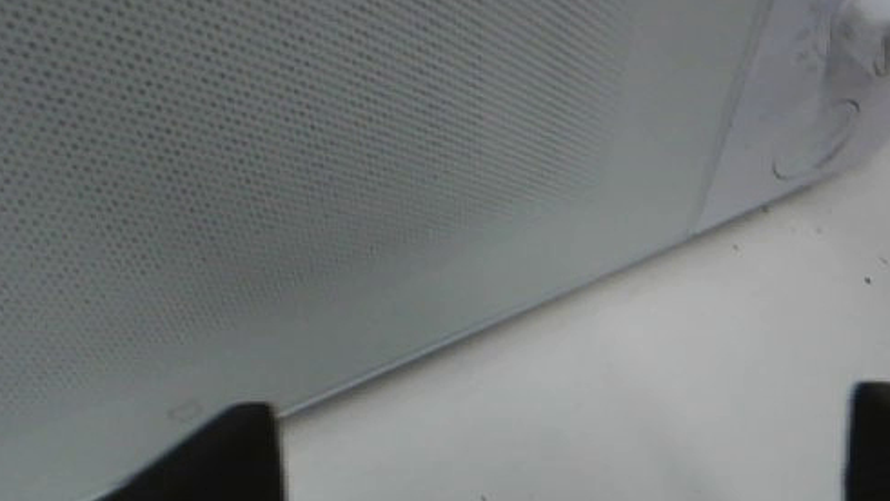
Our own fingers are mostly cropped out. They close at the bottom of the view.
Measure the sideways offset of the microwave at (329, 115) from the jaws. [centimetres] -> 4.9 centimetres left
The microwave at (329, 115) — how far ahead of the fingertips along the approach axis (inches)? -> about 3.4 inches
